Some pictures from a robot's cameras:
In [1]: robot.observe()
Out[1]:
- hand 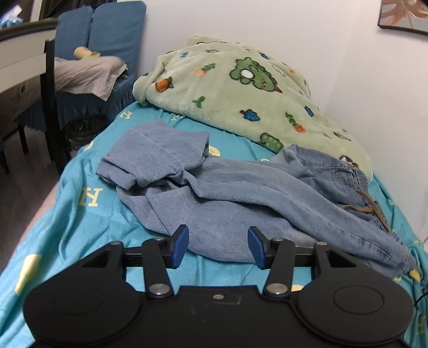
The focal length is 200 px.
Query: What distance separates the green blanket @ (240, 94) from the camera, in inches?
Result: 21.9 in
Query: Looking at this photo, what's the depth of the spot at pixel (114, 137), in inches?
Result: 16.7 in
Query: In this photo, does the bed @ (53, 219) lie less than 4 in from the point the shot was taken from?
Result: No
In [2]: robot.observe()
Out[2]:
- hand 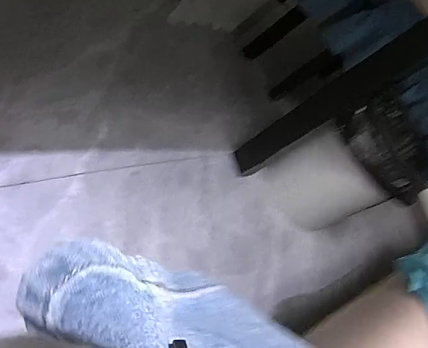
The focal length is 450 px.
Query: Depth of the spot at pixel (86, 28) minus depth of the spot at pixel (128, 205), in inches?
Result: 4.1 in
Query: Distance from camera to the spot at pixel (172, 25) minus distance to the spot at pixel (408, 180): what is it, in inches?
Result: 8.0 in
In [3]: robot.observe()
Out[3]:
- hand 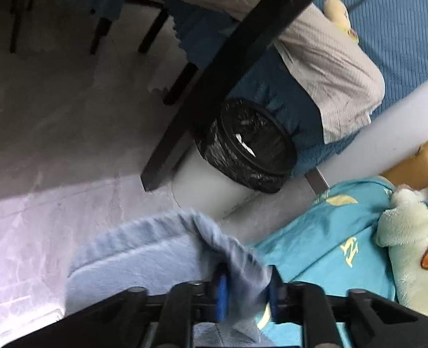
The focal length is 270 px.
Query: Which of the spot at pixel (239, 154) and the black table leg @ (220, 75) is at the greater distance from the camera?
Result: The spot at pixel (239, 154)
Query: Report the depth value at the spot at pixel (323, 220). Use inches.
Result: 14.7 in
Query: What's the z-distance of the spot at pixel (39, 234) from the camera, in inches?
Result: 18.4 in
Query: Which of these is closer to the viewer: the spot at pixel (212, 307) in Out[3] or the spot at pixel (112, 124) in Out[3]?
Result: The spot at pixel (212, 307) in Out[3]
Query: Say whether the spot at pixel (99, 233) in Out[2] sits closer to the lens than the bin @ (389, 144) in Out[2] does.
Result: Yes
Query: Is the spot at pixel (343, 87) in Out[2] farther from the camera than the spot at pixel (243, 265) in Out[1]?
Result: Yes
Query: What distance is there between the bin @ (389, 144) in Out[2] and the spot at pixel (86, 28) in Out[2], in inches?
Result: 21.7 in
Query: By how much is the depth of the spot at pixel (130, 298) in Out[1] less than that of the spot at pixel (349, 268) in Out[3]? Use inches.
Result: 10.0 in
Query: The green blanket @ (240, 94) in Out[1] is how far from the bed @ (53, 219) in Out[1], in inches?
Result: 22.1 in
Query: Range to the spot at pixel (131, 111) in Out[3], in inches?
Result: 30.7 in
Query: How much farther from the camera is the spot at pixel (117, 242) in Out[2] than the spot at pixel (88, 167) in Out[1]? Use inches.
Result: 11.3 in
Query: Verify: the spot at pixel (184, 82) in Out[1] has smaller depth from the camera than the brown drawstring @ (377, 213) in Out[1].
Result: No
